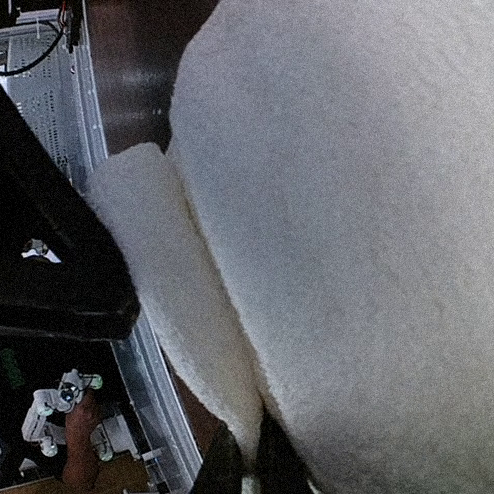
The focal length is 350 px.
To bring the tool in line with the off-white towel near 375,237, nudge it right.
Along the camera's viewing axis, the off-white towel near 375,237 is 7 cm out.
